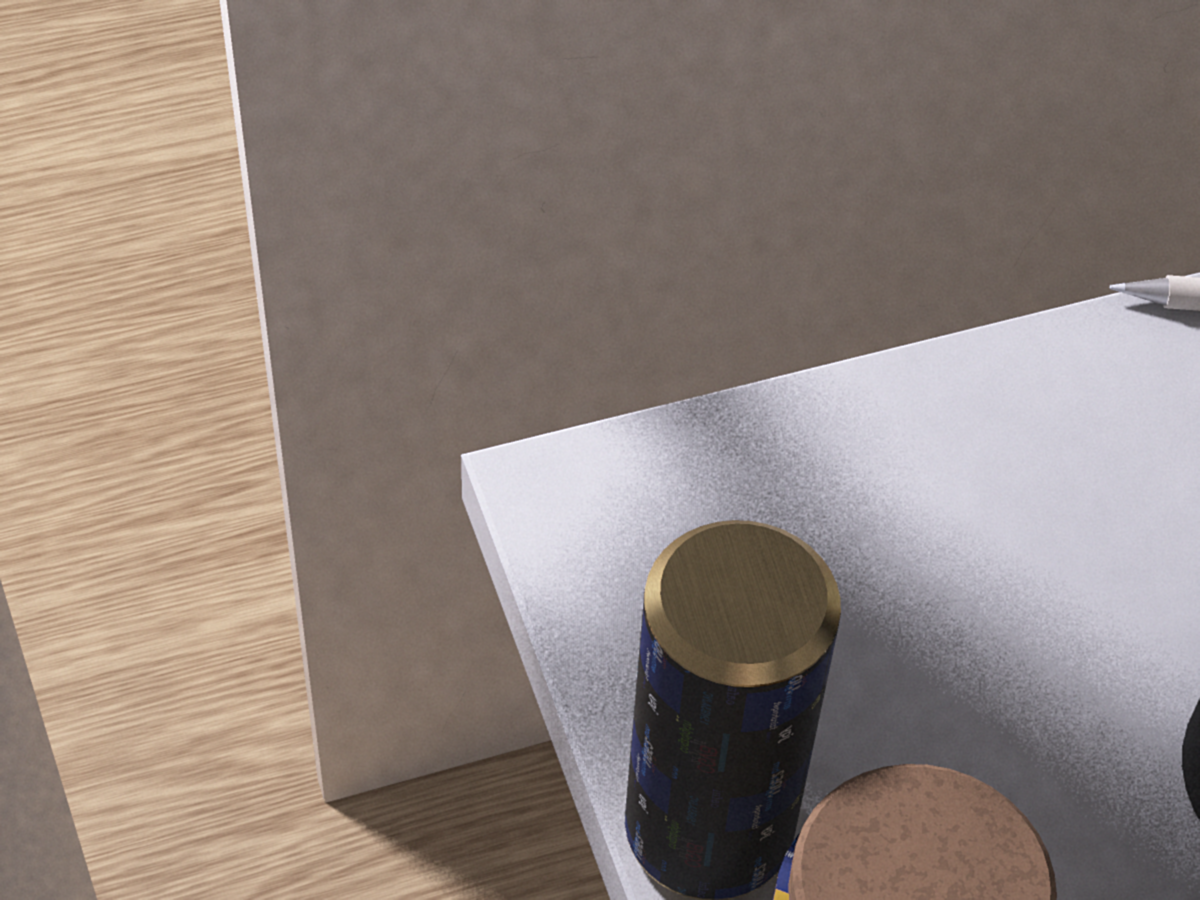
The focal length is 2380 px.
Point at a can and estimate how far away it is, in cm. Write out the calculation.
Location: (727, 705)
Edge pixels: (635, 692), (816, 728)
Apparent span = √((816 - 635)² + (728 - 692)²) = 185 px
Actual span ≈ 5.1 cm
Distance = focal length × actual span / apparent span = 2380 × 5.1 / 185 = 65.6 cm
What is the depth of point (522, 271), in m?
1.319
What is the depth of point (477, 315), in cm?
133.7
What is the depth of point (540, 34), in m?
1.181
